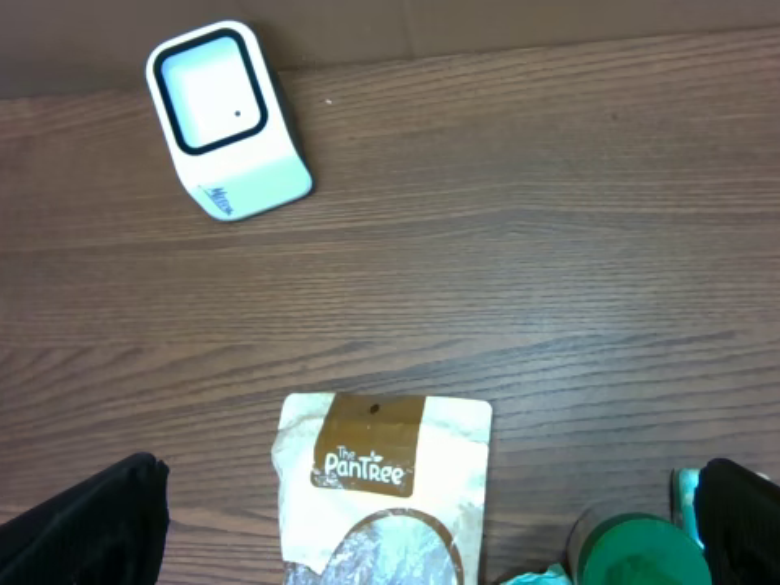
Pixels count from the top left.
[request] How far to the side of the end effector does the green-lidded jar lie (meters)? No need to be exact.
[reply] Roughly 0.09 metres to the right.
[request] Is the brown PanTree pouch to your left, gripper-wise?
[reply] yes
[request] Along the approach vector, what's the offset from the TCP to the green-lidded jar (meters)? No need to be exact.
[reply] Something like 0.11 metres.
